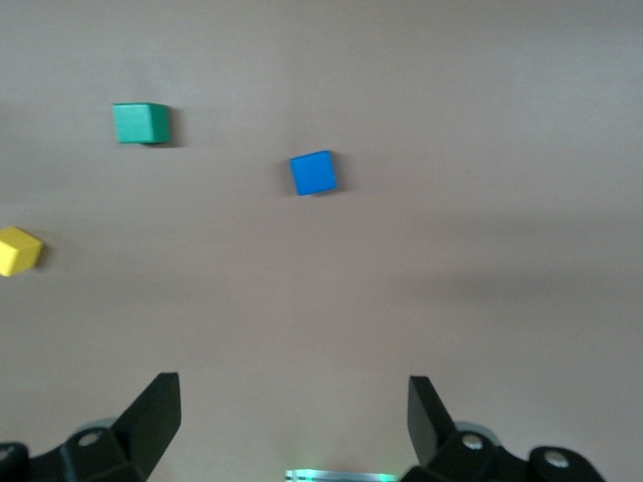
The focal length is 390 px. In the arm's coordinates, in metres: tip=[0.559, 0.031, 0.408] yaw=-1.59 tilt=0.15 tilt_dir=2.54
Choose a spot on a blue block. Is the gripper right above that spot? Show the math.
Blue block: pixel (313, 173)
Going straight down, the gripper lands at: (336, 216)
Error right in the picture ≈ -0.027 m
Error up in the picture ≈ 0.065 m
Picture right, in the arm's axes = (cos(yaw), sin(yaw)) = (cos(-1.59), sin(-1.59)) = (-0.019, -1.000)
Picture up, in the arm's axes = (-sin(yaw), cos(yaw)) = (1.000, -0.019)
Move = error right × picture right + error up × picture up = -0.027 × (-0.019, -1.000) + 0.065 × (1.000, -0.019) = (0.066, 0.026) m
Goal = tip + move = (0.559, 0.031) + (0.066, 0.026) = (0.625, 0.057) m
Length of the move = √(0.066² + 0.026²) = 0.071 m
Lined up (within 0.02 m)? 0.071 ≥ 0.02, so no
